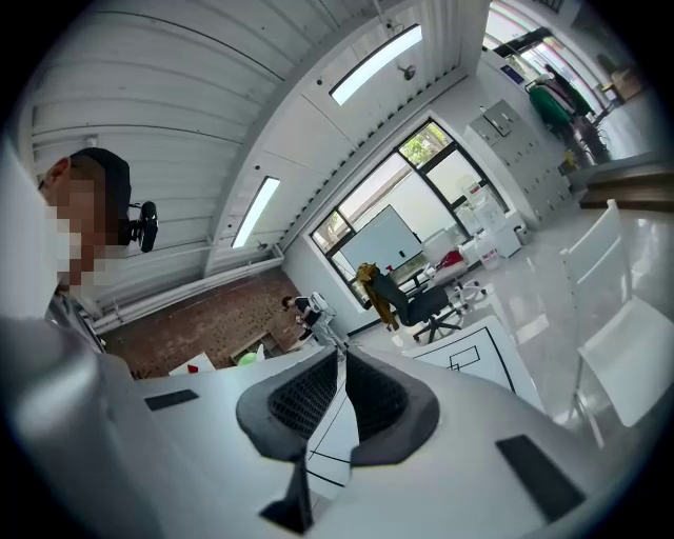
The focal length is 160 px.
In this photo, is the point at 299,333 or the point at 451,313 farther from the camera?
the point at 299,333

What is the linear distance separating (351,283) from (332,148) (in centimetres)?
269.0

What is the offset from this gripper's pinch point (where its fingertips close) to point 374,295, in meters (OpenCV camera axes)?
(0.434, 0.227, 1.683)

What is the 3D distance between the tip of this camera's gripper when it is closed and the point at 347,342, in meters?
3.721

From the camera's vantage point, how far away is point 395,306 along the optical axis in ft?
5.447

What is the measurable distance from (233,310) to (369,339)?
2.615 metres

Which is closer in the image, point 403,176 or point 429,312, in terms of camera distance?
point 429,312

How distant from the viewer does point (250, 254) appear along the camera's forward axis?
3.230 meters

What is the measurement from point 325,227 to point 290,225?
31.68 inches

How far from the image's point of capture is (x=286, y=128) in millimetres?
1331

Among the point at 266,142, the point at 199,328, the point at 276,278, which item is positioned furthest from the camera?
the point at 276,278

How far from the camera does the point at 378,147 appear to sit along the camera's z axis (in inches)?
90.95

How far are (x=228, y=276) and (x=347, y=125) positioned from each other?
3.081 metres

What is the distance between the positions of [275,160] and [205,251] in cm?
167.4

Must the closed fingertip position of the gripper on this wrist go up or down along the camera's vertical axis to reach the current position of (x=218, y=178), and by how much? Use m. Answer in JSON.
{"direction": "up", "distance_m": 1.042}

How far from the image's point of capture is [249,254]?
3198 millimetres

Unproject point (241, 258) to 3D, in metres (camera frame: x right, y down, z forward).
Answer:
(-2.042, -0.269, 3.104)

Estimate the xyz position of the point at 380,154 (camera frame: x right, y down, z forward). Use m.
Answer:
(0.762, -2.051, 2.378)

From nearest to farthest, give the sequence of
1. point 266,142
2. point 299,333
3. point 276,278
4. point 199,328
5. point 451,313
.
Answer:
1. point 266,142
2. point 451,313
3. point 199,328
4. point 299,333
5. point 276,278

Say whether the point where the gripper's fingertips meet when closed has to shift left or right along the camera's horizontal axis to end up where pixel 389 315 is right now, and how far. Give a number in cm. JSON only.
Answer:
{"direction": "right", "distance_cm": 61.0}

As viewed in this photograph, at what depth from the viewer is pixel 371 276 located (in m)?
1.700

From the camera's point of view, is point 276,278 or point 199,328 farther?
point 276,278

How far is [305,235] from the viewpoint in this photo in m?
3.624

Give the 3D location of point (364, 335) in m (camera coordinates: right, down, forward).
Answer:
(0.580, 1.350, 3.176)

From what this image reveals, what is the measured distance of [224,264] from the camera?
9.248 feet

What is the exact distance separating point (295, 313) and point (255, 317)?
0.976m

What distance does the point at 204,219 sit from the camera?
5.353 feet
